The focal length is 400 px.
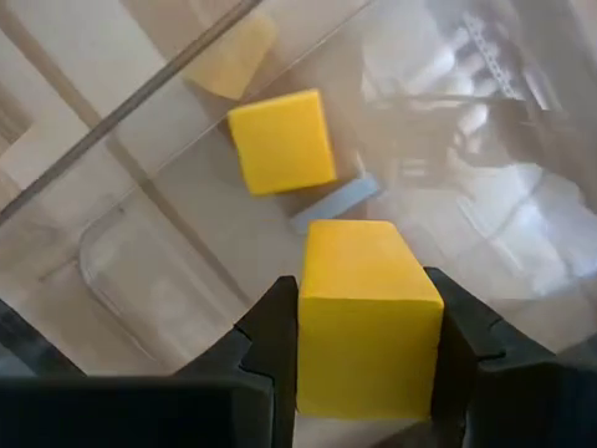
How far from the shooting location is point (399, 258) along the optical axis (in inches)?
3.80

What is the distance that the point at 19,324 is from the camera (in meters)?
0.20

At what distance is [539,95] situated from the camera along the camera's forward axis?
15.0 centimetres

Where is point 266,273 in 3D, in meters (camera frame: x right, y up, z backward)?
(-0.015, -0.022, -0.184)

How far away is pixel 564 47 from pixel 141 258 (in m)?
0.19

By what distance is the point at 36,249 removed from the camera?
183 mm

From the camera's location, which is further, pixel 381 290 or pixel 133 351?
pixel 133 351

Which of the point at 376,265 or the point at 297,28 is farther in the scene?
the point at 297,28

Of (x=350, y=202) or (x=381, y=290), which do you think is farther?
(x=350, y=202)

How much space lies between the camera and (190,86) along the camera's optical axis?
6.05 inches

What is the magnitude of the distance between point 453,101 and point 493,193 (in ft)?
0.14

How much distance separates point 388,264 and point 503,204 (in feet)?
0.33

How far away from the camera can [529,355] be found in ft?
0.21

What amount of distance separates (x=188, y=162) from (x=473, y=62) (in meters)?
0.12

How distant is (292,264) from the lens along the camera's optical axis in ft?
0.60

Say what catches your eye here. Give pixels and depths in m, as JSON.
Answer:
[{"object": "yellow block", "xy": [366, 310], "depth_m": 0.075}]

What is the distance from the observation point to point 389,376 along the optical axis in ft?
0.25

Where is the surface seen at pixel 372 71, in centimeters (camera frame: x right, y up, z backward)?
(2.8, 5.7, -14.9)
